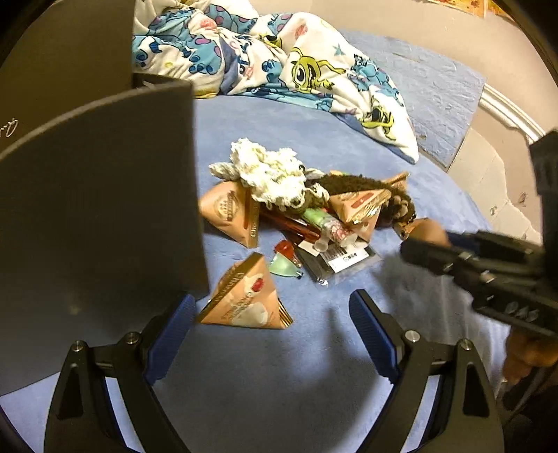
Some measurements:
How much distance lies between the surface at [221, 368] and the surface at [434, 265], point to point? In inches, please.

5.6 in

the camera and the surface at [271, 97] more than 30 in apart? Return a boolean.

false

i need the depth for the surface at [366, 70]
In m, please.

0.512 m

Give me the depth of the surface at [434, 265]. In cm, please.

10.3 cm

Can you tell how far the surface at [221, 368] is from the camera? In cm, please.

10.4 cm

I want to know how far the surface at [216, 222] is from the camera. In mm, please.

150 mm

